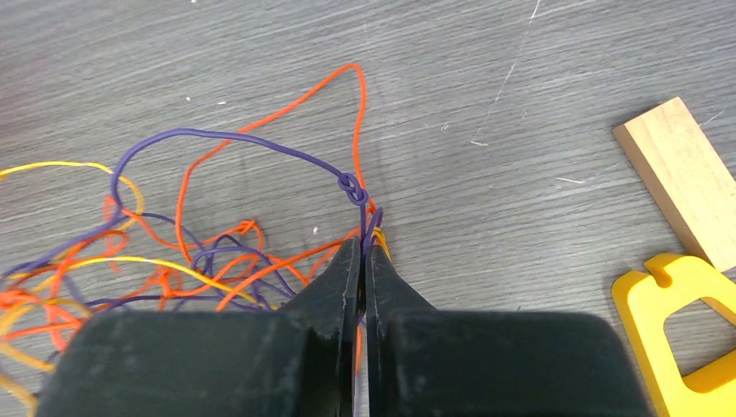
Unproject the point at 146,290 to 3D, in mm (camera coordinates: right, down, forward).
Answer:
(-131, 47, 217)

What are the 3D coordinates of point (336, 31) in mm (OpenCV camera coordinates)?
(-18, -97, 203)

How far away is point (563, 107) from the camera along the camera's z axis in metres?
0.183

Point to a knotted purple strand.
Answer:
(349, 186)

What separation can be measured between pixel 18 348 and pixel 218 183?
167 mm

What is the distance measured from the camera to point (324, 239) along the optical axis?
0.660ft

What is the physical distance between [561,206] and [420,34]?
0.113 m

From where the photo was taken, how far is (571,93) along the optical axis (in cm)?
18.3

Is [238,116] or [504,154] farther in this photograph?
[238,116]

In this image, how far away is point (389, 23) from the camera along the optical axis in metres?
0.199

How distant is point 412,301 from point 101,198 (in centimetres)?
22.0

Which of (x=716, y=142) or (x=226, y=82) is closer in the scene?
(x=716, y=142)

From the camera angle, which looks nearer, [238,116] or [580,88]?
[580,88]

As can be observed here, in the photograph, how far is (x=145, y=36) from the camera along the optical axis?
0.730ft

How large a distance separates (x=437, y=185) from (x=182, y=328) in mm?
168

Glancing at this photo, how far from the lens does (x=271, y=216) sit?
206 millimetres

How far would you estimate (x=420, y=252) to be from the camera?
193 millimetres

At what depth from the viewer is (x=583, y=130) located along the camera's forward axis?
7.14 inches
